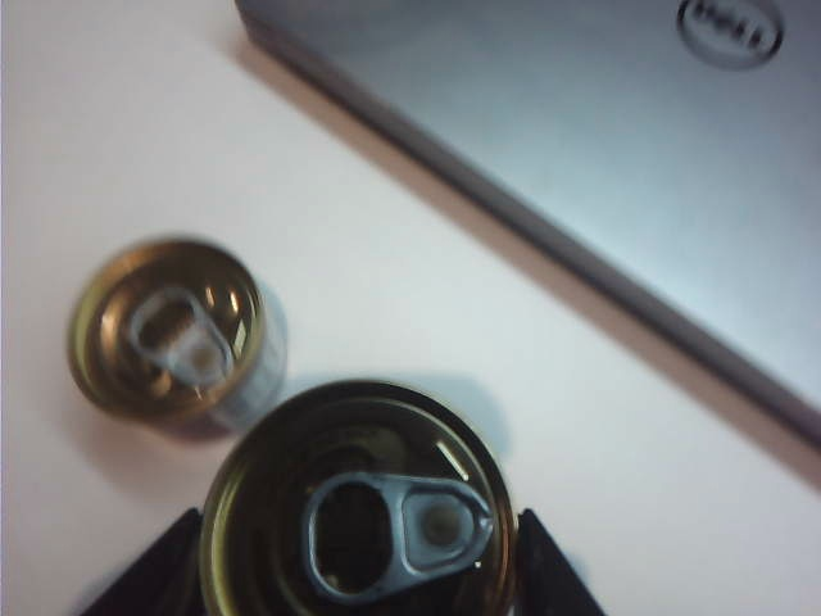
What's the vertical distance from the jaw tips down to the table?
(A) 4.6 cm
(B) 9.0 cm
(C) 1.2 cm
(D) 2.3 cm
B
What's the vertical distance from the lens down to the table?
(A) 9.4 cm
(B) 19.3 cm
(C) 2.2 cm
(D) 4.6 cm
B
